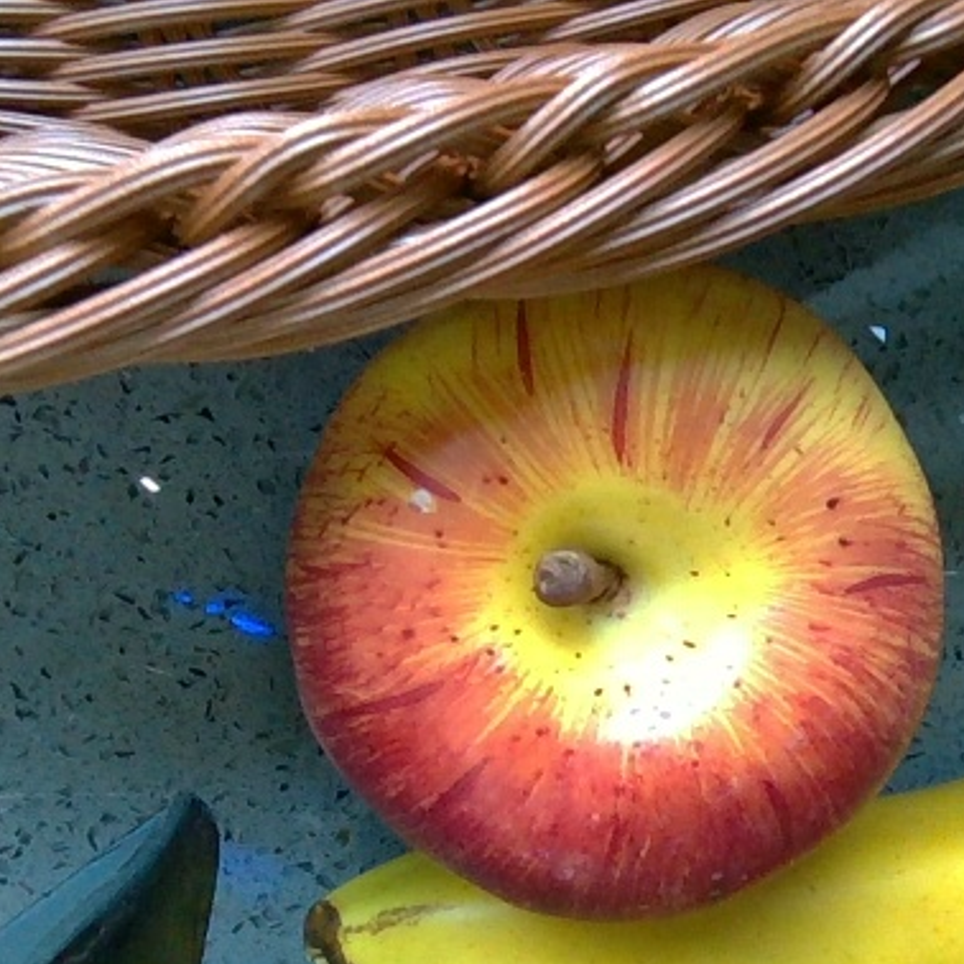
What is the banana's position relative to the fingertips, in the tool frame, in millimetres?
Right by 40 mm; down by 38 mm; forward by 17 mm

